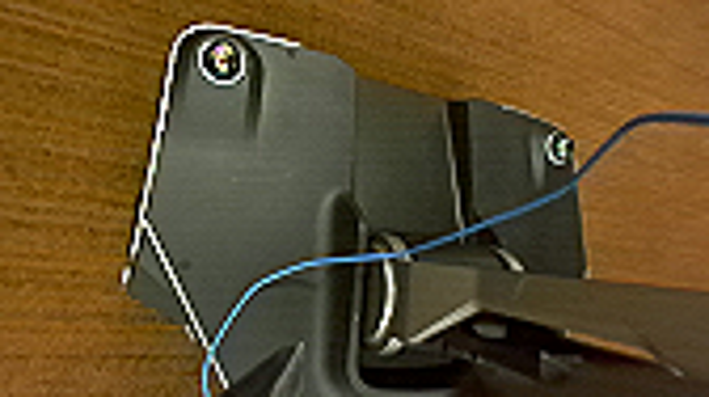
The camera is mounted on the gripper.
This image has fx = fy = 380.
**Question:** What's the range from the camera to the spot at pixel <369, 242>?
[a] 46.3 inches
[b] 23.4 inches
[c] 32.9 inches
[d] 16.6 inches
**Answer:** [d] 16.6 inches

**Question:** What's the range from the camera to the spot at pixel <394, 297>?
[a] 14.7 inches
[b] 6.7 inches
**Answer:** [a] 14.7 inches

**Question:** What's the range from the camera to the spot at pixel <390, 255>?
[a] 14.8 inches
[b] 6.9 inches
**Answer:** [a] 14.8 inches

